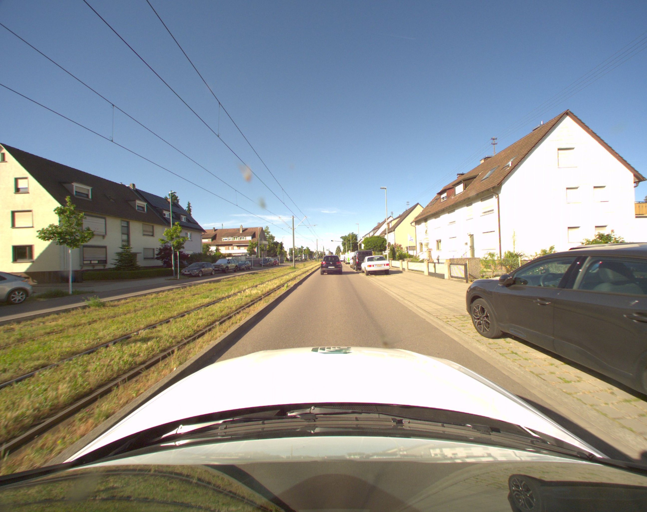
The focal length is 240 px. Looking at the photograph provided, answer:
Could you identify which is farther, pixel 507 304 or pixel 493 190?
pixel 493 190

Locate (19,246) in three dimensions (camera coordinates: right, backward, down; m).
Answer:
(-26.21, -20.55, -0.69)

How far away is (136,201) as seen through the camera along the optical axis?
29.6 m

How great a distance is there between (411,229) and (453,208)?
22.0 meters

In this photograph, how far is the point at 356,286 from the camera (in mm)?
11996

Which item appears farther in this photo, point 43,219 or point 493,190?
point 43,219

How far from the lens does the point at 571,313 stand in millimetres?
2568

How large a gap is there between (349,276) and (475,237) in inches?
450

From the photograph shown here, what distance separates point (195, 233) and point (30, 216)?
66.2 ft

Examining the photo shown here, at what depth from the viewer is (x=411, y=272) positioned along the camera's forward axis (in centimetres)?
1816

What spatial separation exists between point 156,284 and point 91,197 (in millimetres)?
15706

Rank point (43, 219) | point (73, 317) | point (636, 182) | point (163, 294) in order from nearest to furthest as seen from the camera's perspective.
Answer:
point (73, 317), point (163, 294), point (636, 182), point (43, 219)

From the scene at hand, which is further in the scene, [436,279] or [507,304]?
[436,279]

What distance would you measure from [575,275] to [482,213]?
1948cm

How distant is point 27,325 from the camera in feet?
19.6

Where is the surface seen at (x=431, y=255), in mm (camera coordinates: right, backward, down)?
(12669, -29483, 144)

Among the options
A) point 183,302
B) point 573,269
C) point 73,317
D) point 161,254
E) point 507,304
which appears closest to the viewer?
point 573,269

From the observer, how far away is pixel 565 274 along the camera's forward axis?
2.85m

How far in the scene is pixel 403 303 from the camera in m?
7.57

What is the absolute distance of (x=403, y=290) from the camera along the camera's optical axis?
9940 millimetres

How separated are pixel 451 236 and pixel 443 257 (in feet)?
9.37

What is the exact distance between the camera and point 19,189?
20.8 m

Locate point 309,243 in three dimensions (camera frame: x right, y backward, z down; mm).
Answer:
(-5974, -79524, -3699)
